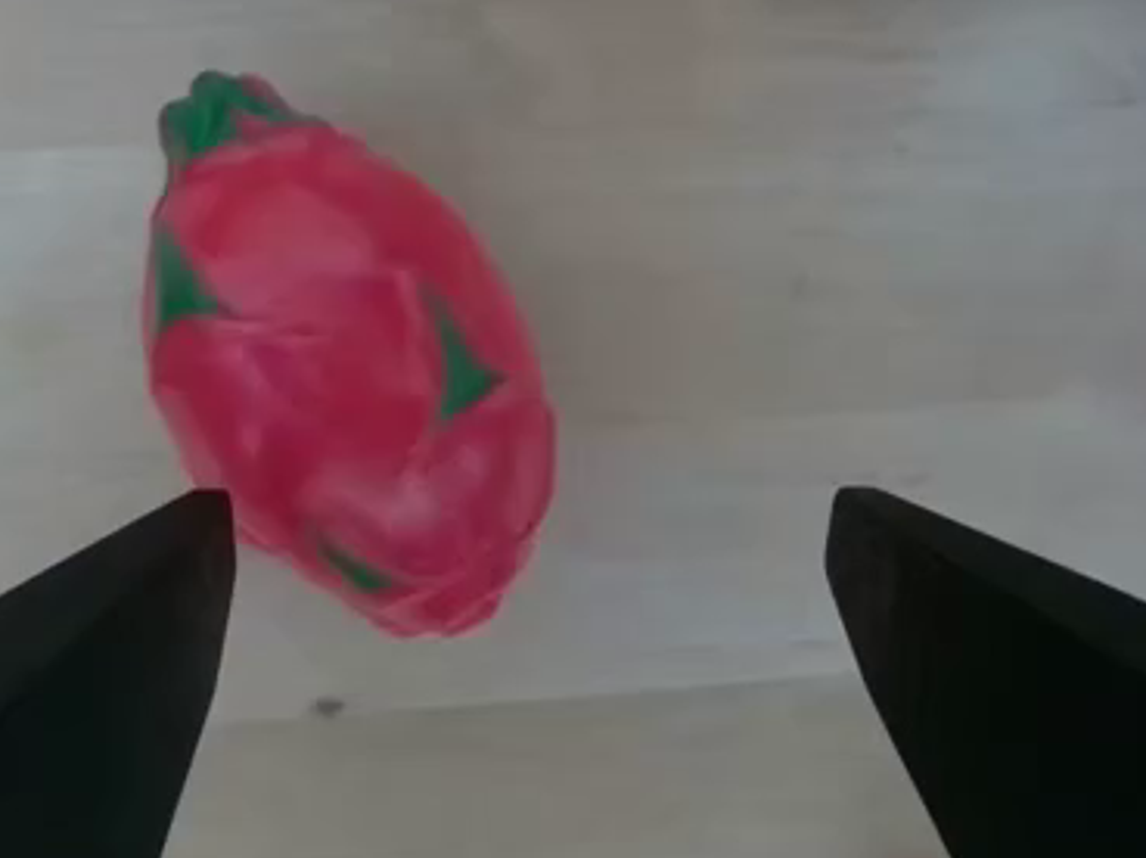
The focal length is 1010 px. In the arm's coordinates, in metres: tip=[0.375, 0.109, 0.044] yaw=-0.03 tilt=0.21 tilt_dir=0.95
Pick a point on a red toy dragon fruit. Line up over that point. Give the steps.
Red toy dragon fruit: at (352, 399)
Spot straight below the gripper: (530, 522)
Gap right in the picture ≈ -0.020 m
Gap up in the picture ≈ 0.015 m
Picture right, in the arm's axes = (cos(yaw), sin(yaw)) = (cos(-0.03), sin(-0.03)) = (1.000, -0.030)
Picture up, in the arm's axes = (-sin(yaw), cos(yaw)) = (0.030, 1.000)
Move = gap right · picture right + gap up · picture up = -0.020 · (1.000, -0.030) + 0.015 · (0.030, 1.000) = (-0.020, 0.016) m
Goal = tip + move = (0.375, 0.109) + (-0.020, 0.016) = (0.355, 0.125) m
Length of the move = √((-0.020)² + 0.016²) = 0.026 m
Lined up before the move (within 0.02 m)? 0.026 ≥ 0.02, so no
